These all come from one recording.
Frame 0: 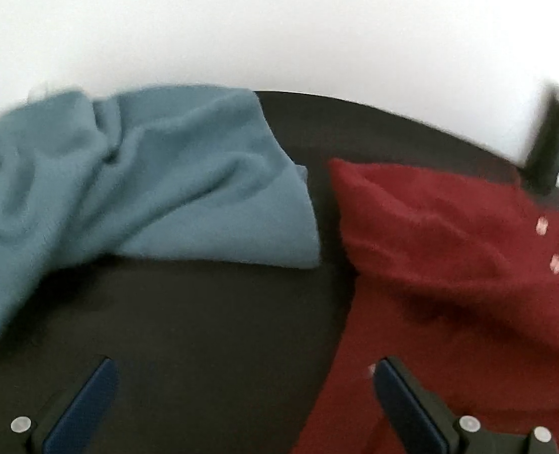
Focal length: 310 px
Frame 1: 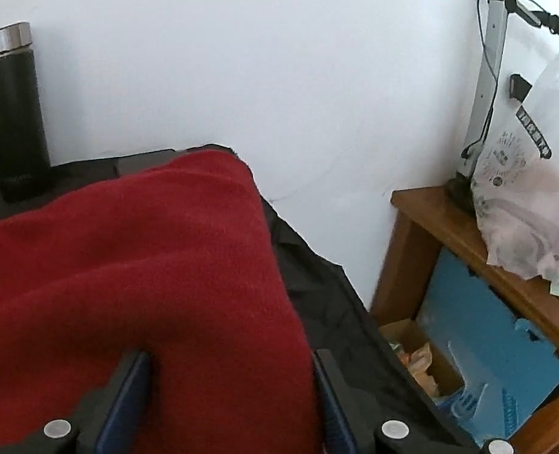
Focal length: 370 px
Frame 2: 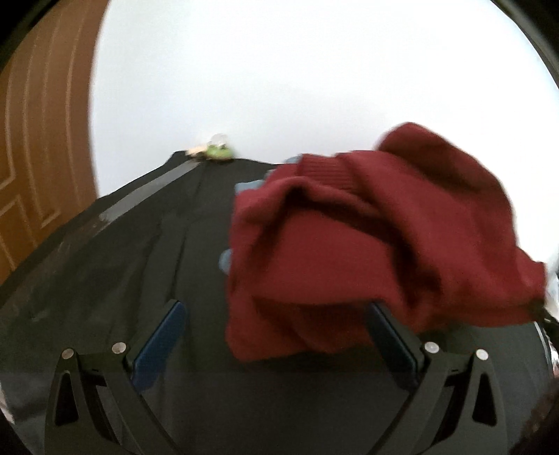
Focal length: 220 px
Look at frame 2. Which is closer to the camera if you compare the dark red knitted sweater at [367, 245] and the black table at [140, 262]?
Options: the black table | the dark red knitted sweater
the dark red knitted sweater
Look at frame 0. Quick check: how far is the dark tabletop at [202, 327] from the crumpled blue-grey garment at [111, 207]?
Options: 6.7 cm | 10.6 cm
10.6 cm
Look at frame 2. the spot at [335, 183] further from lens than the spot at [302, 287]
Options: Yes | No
Yes
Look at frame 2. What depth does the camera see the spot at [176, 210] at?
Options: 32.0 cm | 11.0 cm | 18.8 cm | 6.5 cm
32.0 cm
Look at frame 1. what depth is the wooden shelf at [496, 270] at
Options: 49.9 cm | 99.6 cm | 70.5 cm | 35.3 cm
49.9 cm
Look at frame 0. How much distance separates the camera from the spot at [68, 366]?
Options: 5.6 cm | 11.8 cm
11.8 cm
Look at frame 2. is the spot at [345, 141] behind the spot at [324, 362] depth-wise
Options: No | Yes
Yes
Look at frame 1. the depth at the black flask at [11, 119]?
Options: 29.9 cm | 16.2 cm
29.9 cm
